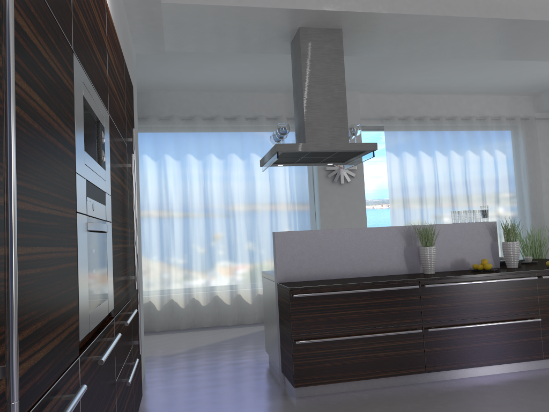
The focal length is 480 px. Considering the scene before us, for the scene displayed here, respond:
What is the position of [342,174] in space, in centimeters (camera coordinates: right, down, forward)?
(104, -48, 732)

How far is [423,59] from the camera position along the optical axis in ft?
20.7

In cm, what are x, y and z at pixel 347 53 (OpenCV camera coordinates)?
(79, -165, 515)

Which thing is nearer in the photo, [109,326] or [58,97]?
[58,97]

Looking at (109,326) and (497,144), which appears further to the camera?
(497,144)

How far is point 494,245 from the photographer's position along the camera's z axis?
4591mm

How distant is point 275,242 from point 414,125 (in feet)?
14.9

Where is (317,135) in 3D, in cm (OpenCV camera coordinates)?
(40, -65, 440)

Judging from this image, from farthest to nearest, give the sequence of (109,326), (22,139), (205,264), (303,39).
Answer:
(205,264)
(303,39)
(109,326)
(22,139)

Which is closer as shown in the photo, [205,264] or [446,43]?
[446,43]

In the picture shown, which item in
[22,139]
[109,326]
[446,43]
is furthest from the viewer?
[446,43]

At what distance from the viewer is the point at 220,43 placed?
4734 millimetres

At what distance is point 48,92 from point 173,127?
585 centimetres

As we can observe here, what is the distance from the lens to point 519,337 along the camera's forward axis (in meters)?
4.04

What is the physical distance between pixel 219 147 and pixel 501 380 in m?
4.77

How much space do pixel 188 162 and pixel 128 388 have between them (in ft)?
15.2

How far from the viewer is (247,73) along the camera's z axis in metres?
6.47

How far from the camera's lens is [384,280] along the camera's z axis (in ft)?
12.9

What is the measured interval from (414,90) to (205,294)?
15.0ft

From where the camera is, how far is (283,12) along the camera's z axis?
415cm

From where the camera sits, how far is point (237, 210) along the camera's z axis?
23.3ft

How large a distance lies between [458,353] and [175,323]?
4156mm

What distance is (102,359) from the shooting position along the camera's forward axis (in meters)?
1.67
